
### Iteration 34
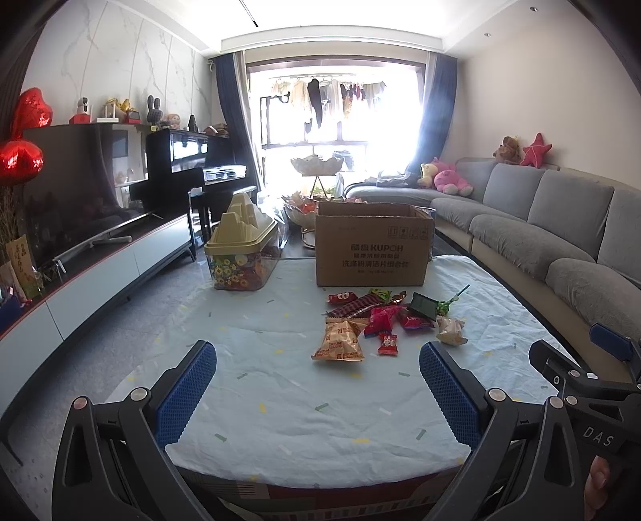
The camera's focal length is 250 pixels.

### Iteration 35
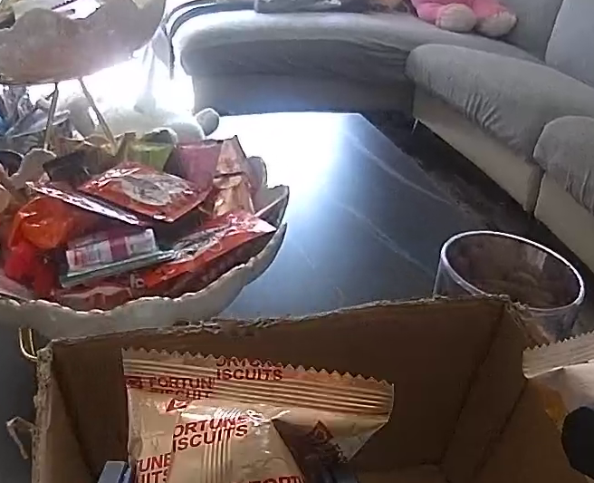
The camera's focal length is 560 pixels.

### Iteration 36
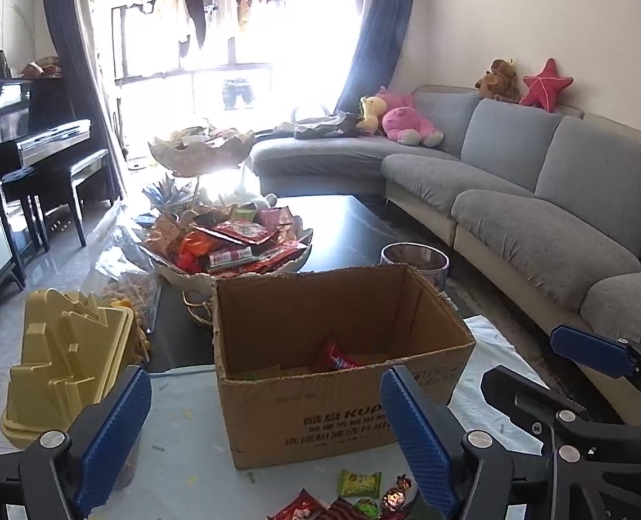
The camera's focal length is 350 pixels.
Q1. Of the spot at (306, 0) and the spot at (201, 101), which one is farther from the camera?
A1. The spot at (201, 101)

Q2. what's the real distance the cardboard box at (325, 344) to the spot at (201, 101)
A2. Around 4.04 metres

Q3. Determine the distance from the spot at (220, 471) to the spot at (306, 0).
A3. Around 3.74 metres

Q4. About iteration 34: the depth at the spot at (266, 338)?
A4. Around 0.36 metres

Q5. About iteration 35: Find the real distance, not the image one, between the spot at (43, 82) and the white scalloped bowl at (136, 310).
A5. Around 0.21 metres

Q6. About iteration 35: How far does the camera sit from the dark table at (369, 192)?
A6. Around 0.73 metres

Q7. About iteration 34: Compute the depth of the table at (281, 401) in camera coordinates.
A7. Around 0.25 metres

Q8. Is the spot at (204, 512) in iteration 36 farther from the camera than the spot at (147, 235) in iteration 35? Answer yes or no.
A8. No

